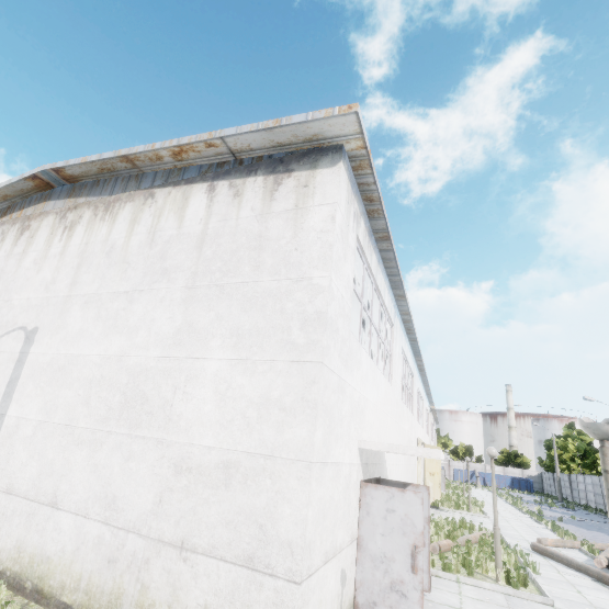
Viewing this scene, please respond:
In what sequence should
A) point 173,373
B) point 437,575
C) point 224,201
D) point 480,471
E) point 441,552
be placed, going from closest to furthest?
1. point 173,373
2. point 224,201
3. point 437,575
4. point 441,552
5. point 480,471

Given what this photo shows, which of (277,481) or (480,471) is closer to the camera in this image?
(277,481)

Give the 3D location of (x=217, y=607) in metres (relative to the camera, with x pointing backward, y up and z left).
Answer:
(-4.18, -3.77, 1.08)

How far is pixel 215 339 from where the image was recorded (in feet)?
19.0

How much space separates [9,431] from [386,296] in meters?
9.78

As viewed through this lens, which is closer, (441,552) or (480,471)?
(441,552)

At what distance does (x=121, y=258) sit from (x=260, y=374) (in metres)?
4.56

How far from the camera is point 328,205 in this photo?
6.04 m

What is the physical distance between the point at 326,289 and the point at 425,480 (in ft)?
76.3

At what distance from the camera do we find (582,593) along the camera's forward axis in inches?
380

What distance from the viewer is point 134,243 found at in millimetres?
7586

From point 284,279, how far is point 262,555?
3.87 meters

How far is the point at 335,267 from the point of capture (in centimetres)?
577

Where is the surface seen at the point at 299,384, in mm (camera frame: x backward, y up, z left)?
(-4964, -1141, 86)

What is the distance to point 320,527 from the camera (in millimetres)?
4724

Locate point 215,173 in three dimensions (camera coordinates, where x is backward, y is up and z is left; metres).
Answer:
(-7.48, 2.77, 1.90)

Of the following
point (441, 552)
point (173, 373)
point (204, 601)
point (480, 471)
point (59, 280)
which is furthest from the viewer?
point (480, 471)

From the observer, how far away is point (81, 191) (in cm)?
927

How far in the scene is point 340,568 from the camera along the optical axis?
551cm

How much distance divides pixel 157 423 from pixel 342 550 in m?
3.69

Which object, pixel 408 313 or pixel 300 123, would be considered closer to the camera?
pixel 300 123

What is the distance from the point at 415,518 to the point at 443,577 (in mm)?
4532

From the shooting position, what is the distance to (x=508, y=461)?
68.3 m
